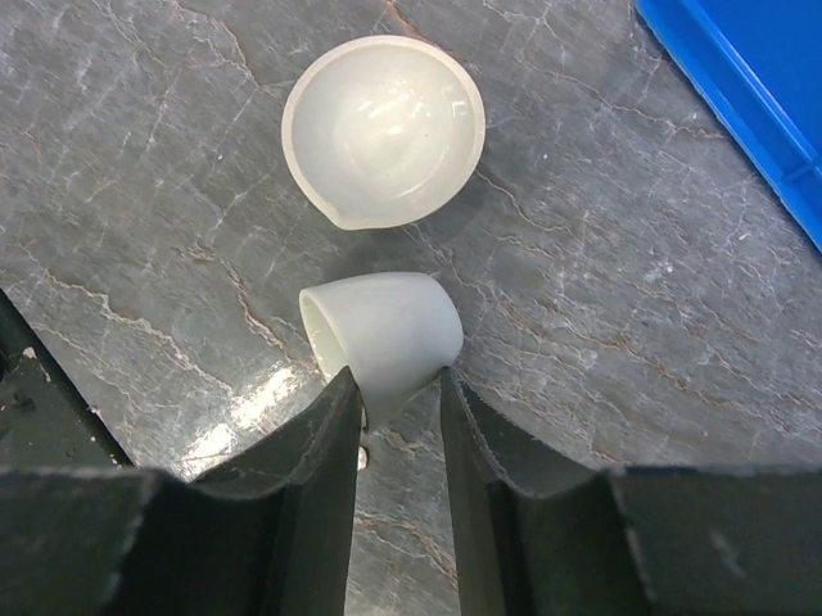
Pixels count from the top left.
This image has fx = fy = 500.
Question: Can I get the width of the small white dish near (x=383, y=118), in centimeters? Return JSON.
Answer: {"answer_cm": 6.4}

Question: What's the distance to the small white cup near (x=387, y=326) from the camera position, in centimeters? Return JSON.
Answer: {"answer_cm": 13.7}

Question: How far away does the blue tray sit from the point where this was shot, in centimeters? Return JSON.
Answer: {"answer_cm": 15.2}

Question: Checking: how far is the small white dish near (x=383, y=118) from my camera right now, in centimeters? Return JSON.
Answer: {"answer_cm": 17.0}

